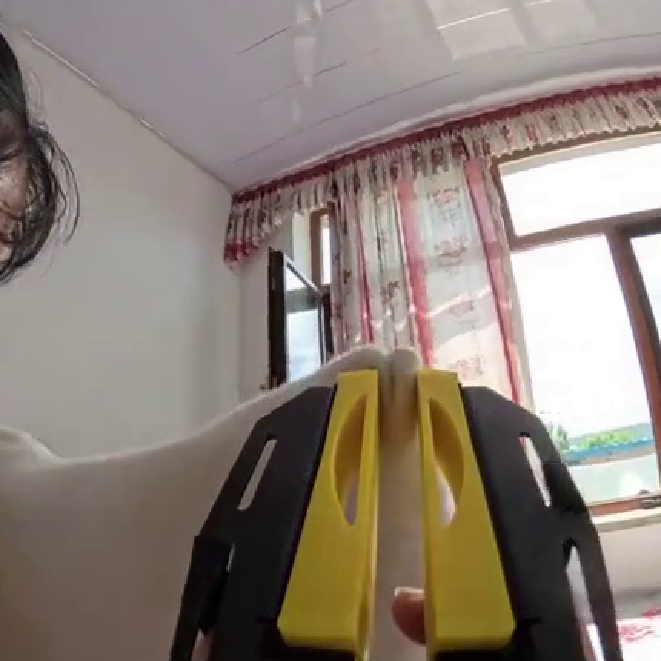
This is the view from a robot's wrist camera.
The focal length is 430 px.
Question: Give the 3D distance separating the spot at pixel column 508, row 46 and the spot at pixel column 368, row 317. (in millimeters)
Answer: about 1982 millimeters

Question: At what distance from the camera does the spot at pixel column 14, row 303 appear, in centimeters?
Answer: about 170.3 centimeters

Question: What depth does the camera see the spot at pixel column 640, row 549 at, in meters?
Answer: about 1.741 meters

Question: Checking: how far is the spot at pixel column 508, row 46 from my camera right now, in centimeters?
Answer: about 222.5 centimeters

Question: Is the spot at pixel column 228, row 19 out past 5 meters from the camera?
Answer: nope

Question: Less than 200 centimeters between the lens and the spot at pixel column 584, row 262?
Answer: nope

